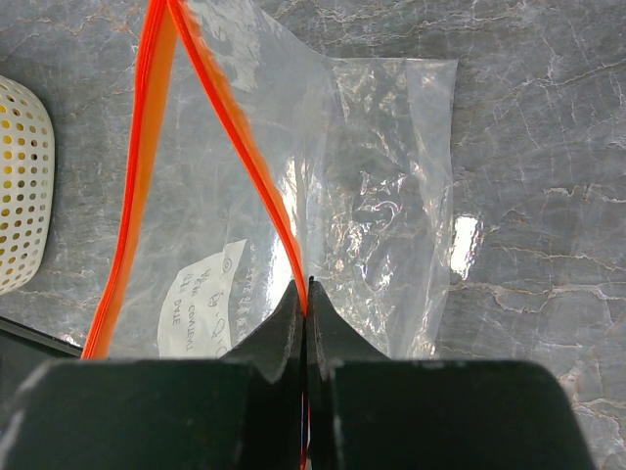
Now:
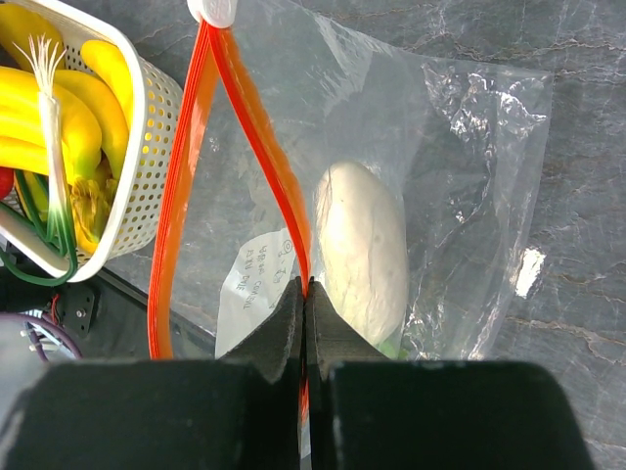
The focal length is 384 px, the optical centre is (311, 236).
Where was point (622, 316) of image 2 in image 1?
[521, 264]
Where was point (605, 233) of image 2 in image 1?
[492, 183]
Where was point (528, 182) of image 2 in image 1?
[412, 143]
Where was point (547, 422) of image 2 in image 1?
on the gripper
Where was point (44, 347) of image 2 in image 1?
out of view
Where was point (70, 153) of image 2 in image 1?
out of view
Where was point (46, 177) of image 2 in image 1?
out of view
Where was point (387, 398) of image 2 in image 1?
on the gripper
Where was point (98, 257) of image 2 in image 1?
out of view
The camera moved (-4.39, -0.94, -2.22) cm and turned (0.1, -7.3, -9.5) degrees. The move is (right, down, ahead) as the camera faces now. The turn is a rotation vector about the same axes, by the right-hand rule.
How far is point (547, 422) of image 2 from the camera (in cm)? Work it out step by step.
In image 1: it moves with the camera, so can't triangulate
Depth ~ 3.1 cm
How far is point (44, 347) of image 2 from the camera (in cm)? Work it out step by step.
In image 1: out of view, so can't triangulate
Depth ~ 53.7 cm
